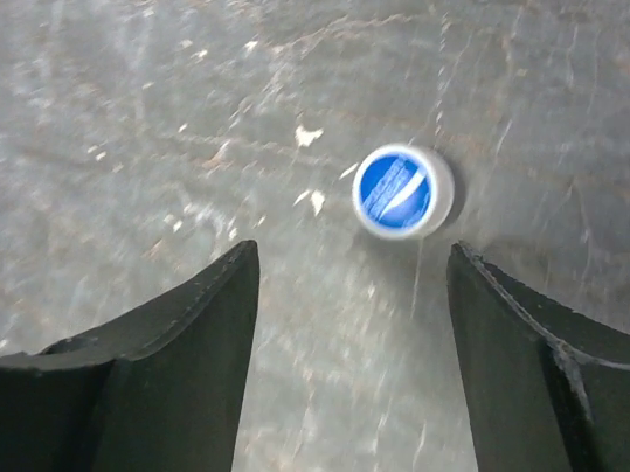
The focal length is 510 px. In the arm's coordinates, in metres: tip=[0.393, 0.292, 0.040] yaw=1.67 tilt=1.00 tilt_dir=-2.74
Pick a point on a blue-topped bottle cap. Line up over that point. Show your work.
Blue-topped bottle cap: at (402, 191)
Going straight down, the gripper lands at: (389, 245)
Error right in the image ~ 0.011 m
Error up in the image ~ 0.018 m
Image right, in the arm's axes = (cos(yaw), sin(yaw)) = (cos(1.67), sin(1.67)) = (-0.099, 0.995)
Image up, in the arm's axes = (-sin(yaw), cos(yaw)) = (-0.995, -0.099)
Move = error right * image right + error up * image up = 0.011 * (-0.099, 0.995) + 0.018 * (-0.995, -0.099) = (-0.019, 0.009) m
New position = tip + move = (0.393, 0.292) + (-0.019, 0.009) = (0.374, 0.301) m
Distance to move = sqrt((-0.019)**2 + 0.009**2) = 0.021 m
Lined up already (within 0.02 m)? 0.021 >= 0.02, so no
